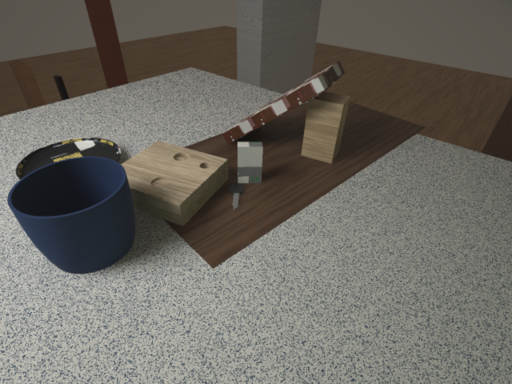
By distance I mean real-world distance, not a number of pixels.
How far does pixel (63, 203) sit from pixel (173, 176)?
about 12 centimeters
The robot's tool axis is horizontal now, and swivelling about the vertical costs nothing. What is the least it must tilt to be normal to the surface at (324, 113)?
about 0 deg
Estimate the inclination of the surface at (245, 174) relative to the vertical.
about 0 deg
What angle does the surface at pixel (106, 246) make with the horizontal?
about 84 deg
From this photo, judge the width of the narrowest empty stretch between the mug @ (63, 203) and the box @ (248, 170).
about 14 centimeters
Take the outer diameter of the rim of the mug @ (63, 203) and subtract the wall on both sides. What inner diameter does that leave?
about 9 centimeters
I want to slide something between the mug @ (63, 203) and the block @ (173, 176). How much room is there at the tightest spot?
about 2 centimeters
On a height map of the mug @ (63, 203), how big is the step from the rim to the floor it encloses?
about 8 centimeters
